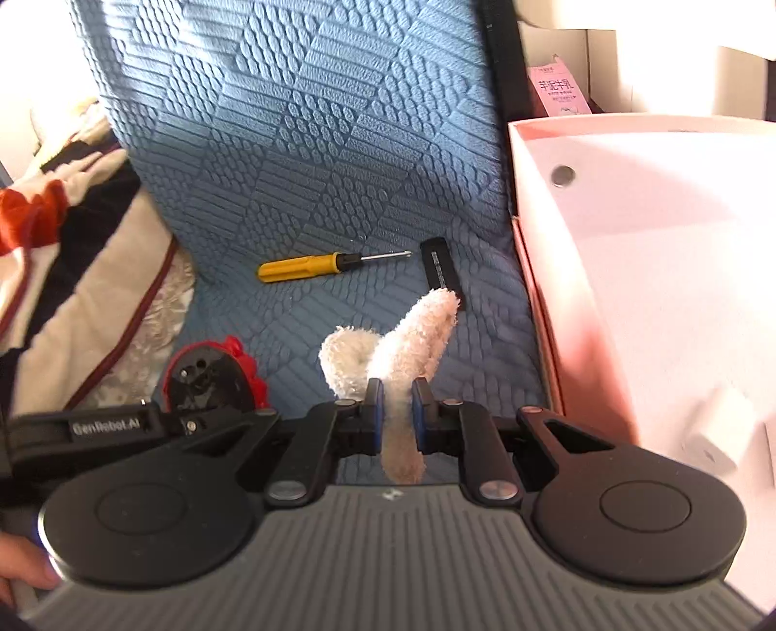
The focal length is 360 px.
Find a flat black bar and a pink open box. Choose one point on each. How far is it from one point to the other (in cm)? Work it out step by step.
Flat black bar: at (442, 272), depth ≈ 29.4 cm
Pink open box: at (631, 272), depth ≈ 24.4 cm
Difference across the image ≈ 15.2 cm
Depth difference = 29.4 - 24.4 = 5.0 cm
Distance = √(difference across the image² + depth difference²) = √(15.2² + 5.0²) = 16.0 cm
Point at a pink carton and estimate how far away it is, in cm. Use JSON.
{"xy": [558, 92], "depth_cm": 92.6}
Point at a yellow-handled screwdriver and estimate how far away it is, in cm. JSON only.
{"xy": [311, 266], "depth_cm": 33.4}
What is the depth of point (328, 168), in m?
0.292
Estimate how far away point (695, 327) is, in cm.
19.9
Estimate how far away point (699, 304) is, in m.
0.207
